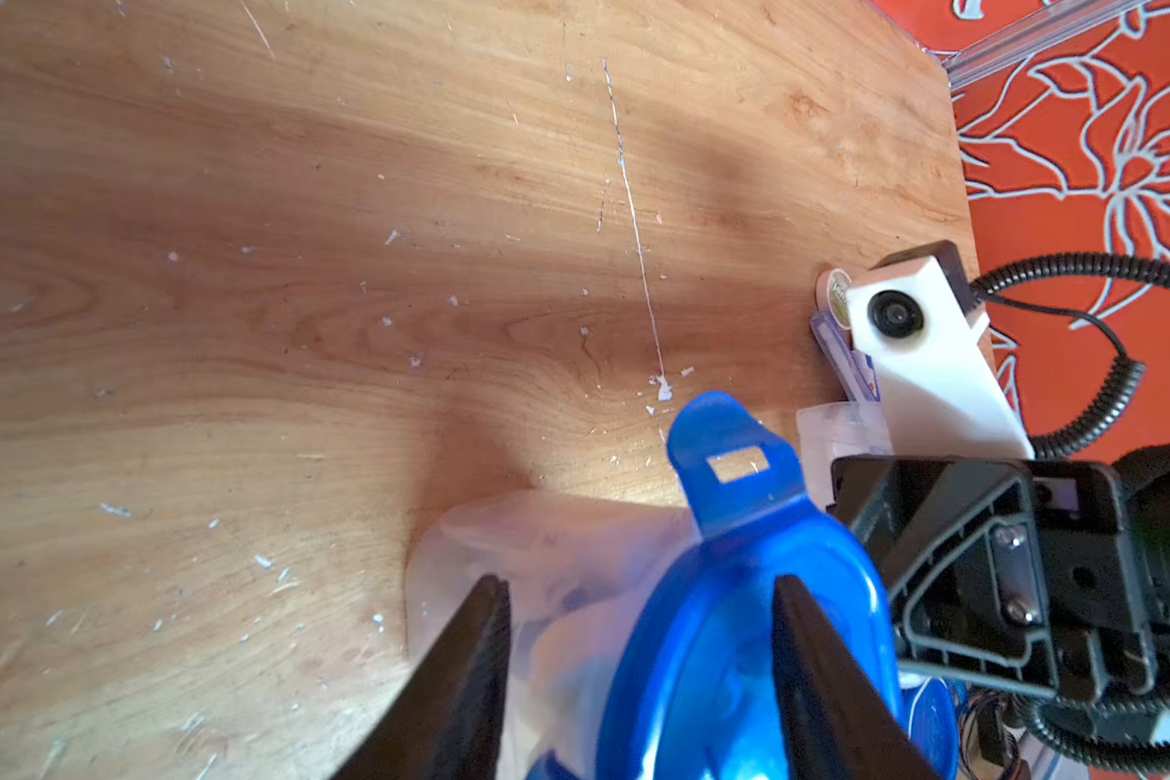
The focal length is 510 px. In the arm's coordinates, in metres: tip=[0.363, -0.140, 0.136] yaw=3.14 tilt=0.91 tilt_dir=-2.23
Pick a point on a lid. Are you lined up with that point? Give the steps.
Lid: pixel (691, 718)
Where the gripper would land if lowered vertically: (646, 602)
Gap right in the picture ≈ 0.003 m
Gap up in the picture ≈ -0.016 m
Picture right, in the arm's axes = (cos(yaw), sin(yaw)) = (cos(3.14), sin(3.14)) = (-1.000, 0.002)
Picture up, in the arm's axes = (-sin(yaw), cos(yaw)) = (-0.002, -1.000)
Move = gap right * picture right + gap up * picture up = 0.003 * (-1.000, 0.002) + (-0.016) * (-0.002, -1.000) = (-0.003, 0.016) m
Goal = tip + move = (0.363, -0.140) + (-0.003, 0.016) = (0.360, -0.124) m
Distance to move = sqrt((-0.003)^2 + 0.016^2) = 0.016 m
Lined up (within 0.02 m)? 0.016 < 0.02, so yes
